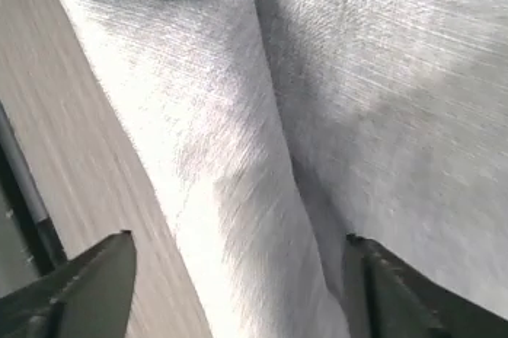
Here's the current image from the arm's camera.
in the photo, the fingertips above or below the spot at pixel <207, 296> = above
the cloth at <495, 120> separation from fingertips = 7.2 cm
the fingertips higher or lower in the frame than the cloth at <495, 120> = lower
